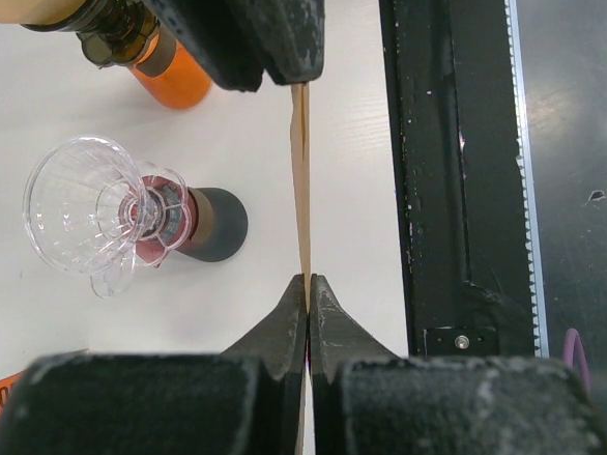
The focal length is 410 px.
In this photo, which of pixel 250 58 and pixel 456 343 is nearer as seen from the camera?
pixel 250 58

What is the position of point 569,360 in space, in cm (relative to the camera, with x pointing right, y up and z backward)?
(26.4, -13.2, -38.9)

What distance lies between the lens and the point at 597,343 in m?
0.38

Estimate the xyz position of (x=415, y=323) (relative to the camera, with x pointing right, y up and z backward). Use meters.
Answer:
(0.122, -0.104, -0.432)

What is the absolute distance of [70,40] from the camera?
585 millimetres

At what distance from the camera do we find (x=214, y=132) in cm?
51.4

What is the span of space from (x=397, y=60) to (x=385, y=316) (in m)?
0.29

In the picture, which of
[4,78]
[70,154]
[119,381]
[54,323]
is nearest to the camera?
[119,381]

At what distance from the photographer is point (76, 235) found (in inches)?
13.16

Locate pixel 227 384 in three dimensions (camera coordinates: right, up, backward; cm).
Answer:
(-0.6, -1.3, -3.3)

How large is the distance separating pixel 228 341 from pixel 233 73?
1.485 ft

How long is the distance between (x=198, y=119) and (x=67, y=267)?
0.898ft

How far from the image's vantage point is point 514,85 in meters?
0.42

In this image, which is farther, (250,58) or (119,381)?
(250,58)

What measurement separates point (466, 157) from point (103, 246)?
36.5 cm

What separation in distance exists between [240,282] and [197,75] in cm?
25.6

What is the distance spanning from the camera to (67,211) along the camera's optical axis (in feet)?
1.10

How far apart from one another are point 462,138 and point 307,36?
411mm

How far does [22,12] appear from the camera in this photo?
1.071ft

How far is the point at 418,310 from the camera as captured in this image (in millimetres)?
433

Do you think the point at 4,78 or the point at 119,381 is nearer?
the point at 119,381

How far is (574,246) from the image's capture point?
396 millimetres

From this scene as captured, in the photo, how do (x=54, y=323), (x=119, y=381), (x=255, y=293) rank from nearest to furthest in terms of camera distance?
(x=119, y=381) → (x=255, y=293) → (x=54, y=323)
